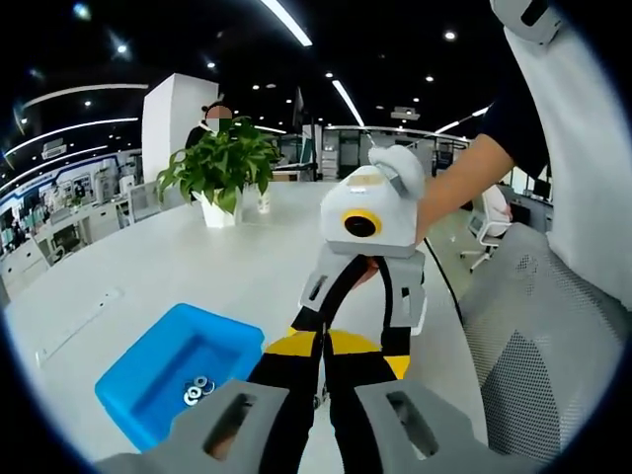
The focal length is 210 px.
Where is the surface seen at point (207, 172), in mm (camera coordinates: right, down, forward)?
(-302, -178, 484)

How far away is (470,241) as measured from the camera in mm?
2415

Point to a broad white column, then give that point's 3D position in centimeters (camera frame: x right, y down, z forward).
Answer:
(173, 114), at (-208.1, -176.1, 200.6)

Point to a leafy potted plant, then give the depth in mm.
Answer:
[222,168], 435 mm

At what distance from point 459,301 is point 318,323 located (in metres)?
0.256

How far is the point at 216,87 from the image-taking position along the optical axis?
258.9cm

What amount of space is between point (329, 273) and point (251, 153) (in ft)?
1.578

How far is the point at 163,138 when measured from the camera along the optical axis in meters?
2.118

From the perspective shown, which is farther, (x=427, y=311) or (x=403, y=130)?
(x=403, y=130)

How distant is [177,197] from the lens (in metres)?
2.348

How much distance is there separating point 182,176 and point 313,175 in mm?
1742

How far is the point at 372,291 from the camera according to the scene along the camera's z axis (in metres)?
0.316

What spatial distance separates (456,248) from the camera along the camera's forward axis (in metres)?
2.236

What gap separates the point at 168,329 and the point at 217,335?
61mm

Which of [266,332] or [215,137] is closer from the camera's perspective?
[266,332]

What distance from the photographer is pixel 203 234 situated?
561mm

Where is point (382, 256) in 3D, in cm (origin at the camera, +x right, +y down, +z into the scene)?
(5.2, 1.5, 16.8)

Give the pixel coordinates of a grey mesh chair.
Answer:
(553, 346)

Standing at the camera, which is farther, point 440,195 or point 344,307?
point 344,307

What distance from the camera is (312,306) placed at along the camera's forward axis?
0.567 feet
